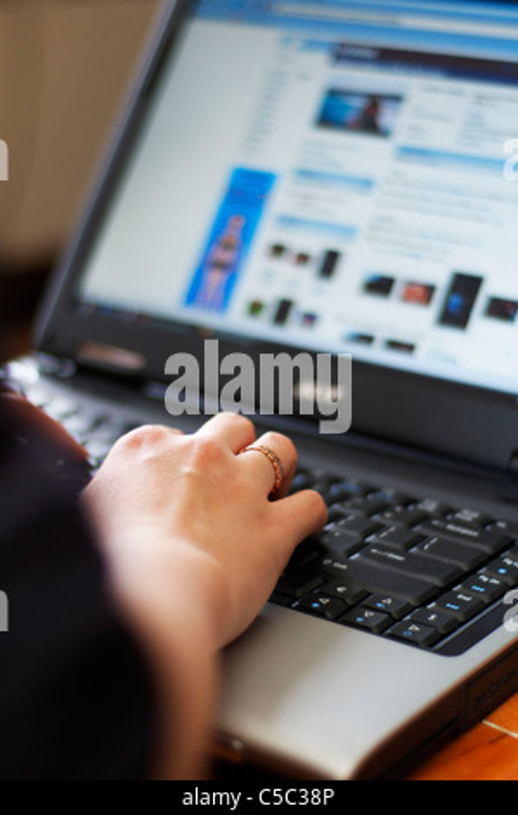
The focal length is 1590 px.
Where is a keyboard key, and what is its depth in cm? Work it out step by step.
Pixel: (380, 580)
Endpoints: (321, 562), (435, 595)
Size in pixels = sqrt((435 - 321)^2 + (595 - 562)^2) = 119 px
Real size: about 3.8 cm
Distance = focal length * real size / size in pixels = 1590 * 3.8 / 119 = 50.8 cm
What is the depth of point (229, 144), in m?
0.69
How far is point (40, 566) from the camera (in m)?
0.41
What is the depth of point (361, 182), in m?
0.65
